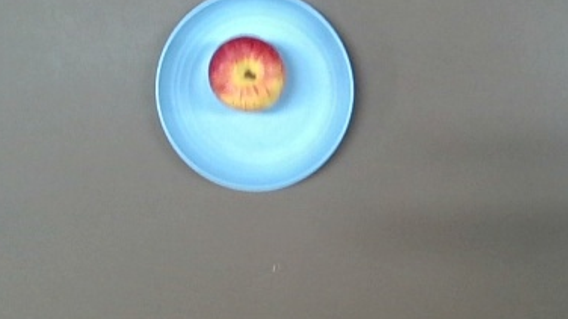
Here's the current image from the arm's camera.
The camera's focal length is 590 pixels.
Q1. Tell me which is wider in reality: the apple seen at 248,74 or the blue plate seen at 243,150.
A. the apple
B. the blue plate
A1. B

Q2. What 3D move in camera directions (left/right, up/down, forward/back) takes the apple seen at 248,74 to the position of the blue plate seen at 243,150?
A. left 1.2 cm, up 7.0 cm, forward 6.7 cm
B. left 1.2 cm, down 7.0 cm, forward 6.7 cm
A2. B

